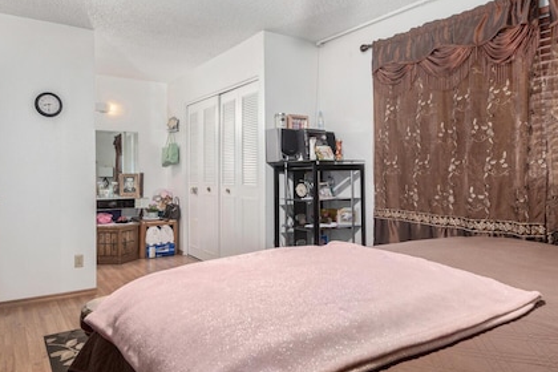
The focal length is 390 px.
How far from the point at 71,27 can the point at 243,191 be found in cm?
215

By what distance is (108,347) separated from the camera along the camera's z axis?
1.11 m

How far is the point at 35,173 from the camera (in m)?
3.01

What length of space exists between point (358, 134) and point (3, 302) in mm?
3216

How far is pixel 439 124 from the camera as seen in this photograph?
8.81ft

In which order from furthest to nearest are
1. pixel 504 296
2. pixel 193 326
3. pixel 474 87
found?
pixel 474 87 → pixel 504 296 → pixel 193 326

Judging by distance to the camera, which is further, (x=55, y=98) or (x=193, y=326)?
(x=55, y=98)

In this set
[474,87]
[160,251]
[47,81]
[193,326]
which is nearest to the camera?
[193,326]

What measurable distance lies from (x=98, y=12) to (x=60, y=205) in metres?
1.63

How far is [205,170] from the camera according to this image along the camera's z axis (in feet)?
14.7

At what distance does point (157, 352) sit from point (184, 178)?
13.7 feet

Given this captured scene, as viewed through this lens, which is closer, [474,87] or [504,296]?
[504,296]

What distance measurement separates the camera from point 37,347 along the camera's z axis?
7.50 feet

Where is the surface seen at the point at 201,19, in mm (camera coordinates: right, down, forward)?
(-650, -1374, 3063)

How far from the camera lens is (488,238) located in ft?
7.52

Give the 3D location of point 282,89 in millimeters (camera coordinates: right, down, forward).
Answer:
(13, -880, 3488)

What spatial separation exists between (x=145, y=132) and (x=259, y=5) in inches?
110

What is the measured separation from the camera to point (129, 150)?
4.87 meters

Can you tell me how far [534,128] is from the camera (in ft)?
7.43

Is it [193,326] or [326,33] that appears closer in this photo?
[193,326]

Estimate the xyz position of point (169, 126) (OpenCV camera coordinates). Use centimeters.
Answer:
(-148, -79, 498)

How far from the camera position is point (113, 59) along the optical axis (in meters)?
4.03

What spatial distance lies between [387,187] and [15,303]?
3.10 metres
